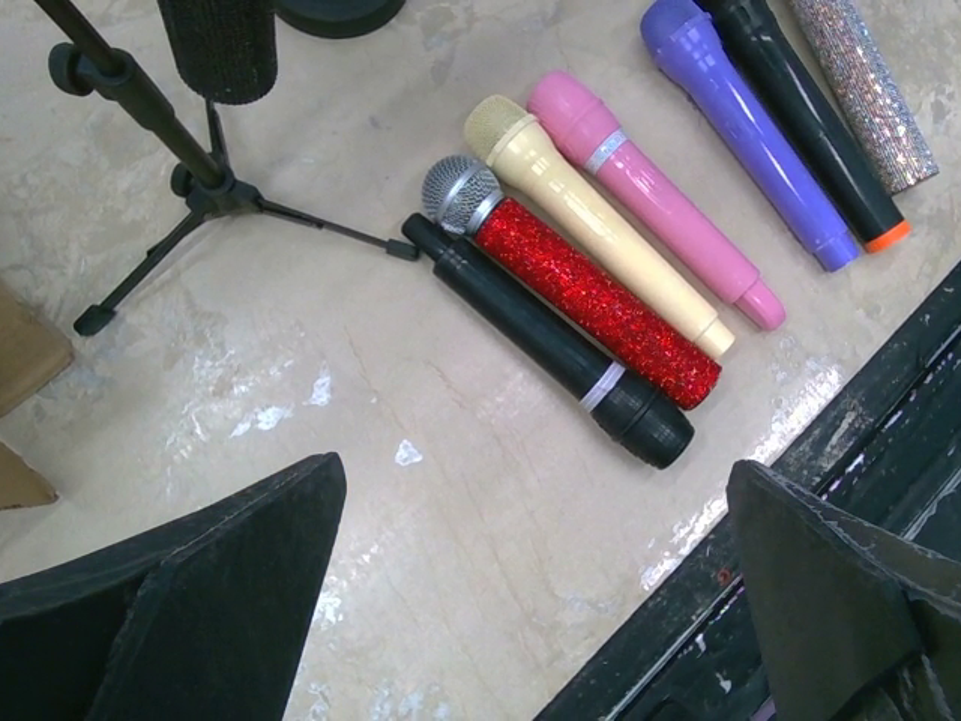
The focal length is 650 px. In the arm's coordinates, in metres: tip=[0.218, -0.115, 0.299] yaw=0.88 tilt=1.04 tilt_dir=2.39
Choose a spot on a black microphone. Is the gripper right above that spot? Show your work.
Black microphone: at (631, 409)
Where the gripper would land: (505, 487)
Gap right in the picture ≈ 0.076 m
Gap up in the picture ≈ 0.049 m
Picture right, in the arm's axes = (cos(yaw), sin(yaw)) = (cos(0.88), sin(0.88)) = (0.637, 0.771)
Picture up, in the arm's axes = (-sin(yaw), cos(yaw)) = (-0.771, 0.637)
Move = gap right × picture right + gap up × picture up = 0.076 × (0.637, 0.771) + 0.049 × (-0.771, 0.637) = (0.011, 0.090) m
New position = tip + move = (0.218, -0.115) + (0.011, 0.090) = (0.229, -0.025) m
Length of the move = √(0.011² + 0.090²) = 0.091 m
Lined up (within 0.02 m)? 0.091 ≥ 0.02, so no
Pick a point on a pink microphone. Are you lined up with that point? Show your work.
Pink microphone: at (578, 120)
Where the gripper would land: (505, 487)
Gap right in the picture ≈ 0.041 m
Gap up in the picture ≈ 0.242 m
Picture right, in the arm's axes = (cos(yaw), sin(yaw)) = (cos(0.88), sin(0.88)) = (0.637, 0.771)
Picture up, in the arm's axes = (-sin(yaw), cos(yaw)) = (-0.771, 0.637)
Move = gap right × picture right + gap up × picture up = 0.041 × (0.637, 0.771) + 0.242 × (-0.771, 0.637) = (-0.160, 0.186) m
New position = tip + move = (0.218, -0.115) + (-0.160, 0.186) = (0.058, 0.071) m
Length of the move = √((-0.160)² + 0.186²) = 0.245 m
Lined up (within 0.02 m)? 0.245 ≥ 0.02, so no
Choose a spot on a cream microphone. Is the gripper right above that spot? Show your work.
Cream microphone: at (508, 138)
Where the gripper would land: (505, 487)
Gap right in the picture ≈ -0.005 m
Gap up in the picture ≈ 0.221 m
Picture right, in the arm's axes = (cos(yaw), sin(yaw)) = (cos(0.88), sin(0.88)) = (0.637, 0.771)
Picture up, in the arm's axes = (-sin(yaw), cos(yaw)) = (-0.771, 0.637)
Move = gap right × picture right + gap up × picture up = -0.005 × (0.637, 0.771) + 0.221 × (-0.771, 0.637) = (-0.174, 0.137) m
New position = tip + move = (0.218, -0.115) + (-0.174, 0.137) = (0.044, 0.022) m
Length of the move = √((-0.174)² + 0.137²) = 0.221 m
Lined up (within 0.02 m)? 0.221 ≥ 0.02, so no
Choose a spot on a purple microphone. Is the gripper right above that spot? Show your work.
Purple microphone: at (679, 36)
Where the gripper would land: (505, 487)
Gap right in the picture ≈ 0.112 m
Gap up in the picture ≈ 0.310 m
Picture right, in the arm's axes = (cos(yaw), sin(yaw)) = (cos(0.88), sin(0.88)) = (0.637, 0.771)
Picture up, in the arm's axes = (-sin(yaw), cos(yaw)) = (-0.771, 0.637)
Move = gap right × picture right + gap up × picture up = 0.112 × (0.637, 0.771) + 0.310 × (-0.771, 0.637) = (-0.168, 0.284) m
New position = tip + move = (0.218, -0.115) + (-0.168, 0.284) = (0.050, 0.169) m
Length of the move = √((-0.168)² + 0.284²) = 0.330 m
Lined up (within 0.02 m)? 0.330 ≥ 0.02, so no
